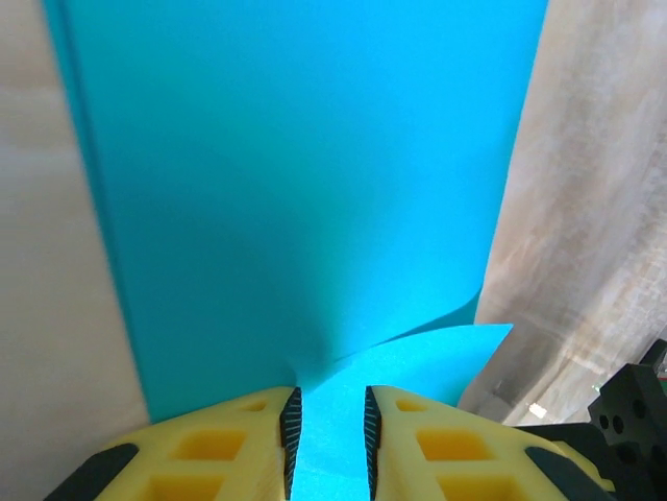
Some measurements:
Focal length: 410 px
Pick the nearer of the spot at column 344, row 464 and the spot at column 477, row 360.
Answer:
The spot at column 344, row 464 is the nearer one.
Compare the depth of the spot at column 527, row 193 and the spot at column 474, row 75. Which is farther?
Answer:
Farther: the spot at column 527, row 193
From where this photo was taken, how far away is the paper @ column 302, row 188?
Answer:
I'd estimate 0.075 meters.
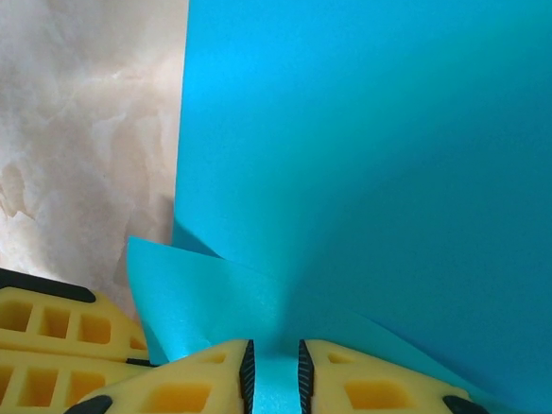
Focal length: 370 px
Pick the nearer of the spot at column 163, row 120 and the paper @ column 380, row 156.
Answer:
The paper @ column 380, row 156 is the nearer one.
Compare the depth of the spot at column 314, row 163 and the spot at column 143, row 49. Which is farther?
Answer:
Farther: the spot at column 143, row 49
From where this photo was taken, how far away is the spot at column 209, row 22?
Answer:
I'd estimate 0.091 meters.
